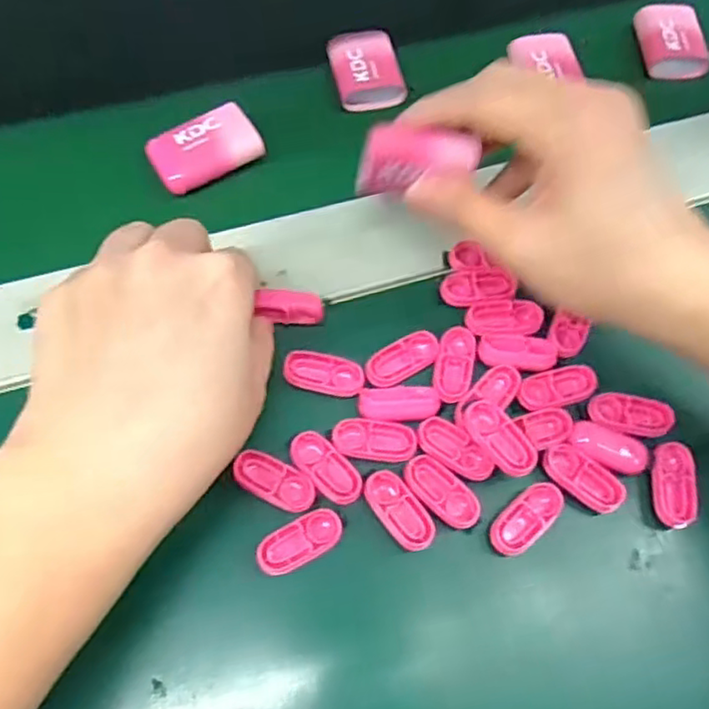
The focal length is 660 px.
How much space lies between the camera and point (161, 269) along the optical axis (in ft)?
0.684

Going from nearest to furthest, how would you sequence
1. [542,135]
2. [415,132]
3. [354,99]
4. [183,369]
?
[183,369], [542,135], [415,132], [354,99]

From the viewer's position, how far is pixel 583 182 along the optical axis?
22.2 cm

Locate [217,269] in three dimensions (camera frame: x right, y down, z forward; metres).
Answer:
(-0.044, -0.028, 0.214)

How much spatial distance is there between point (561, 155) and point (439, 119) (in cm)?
5.0

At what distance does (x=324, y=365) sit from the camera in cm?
28.2

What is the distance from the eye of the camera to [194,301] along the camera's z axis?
0.684 ft

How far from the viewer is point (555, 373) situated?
0.938ft

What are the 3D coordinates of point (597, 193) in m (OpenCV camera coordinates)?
(0.082, -0.054, 0.221)

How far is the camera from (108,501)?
18.2cm

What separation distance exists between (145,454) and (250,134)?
0.192 m

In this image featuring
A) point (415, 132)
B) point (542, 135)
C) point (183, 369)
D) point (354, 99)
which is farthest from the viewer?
point (354, 99)

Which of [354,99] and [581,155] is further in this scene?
[354,99]

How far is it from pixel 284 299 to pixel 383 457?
79mm

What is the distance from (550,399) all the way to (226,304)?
147 millimetres

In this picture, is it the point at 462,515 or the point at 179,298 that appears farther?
the point at 462,515

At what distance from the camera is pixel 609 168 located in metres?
0.217

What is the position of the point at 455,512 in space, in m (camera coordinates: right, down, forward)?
(0.040, 0.063, 0.261)

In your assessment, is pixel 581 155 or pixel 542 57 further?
pixel 542 57

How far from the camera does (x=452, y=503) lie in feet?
0.861

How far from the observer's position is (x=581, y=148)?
219 mm

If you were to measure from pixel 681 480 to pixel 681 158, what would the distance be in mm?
194

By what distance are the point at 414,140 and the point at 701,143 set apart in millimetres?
206
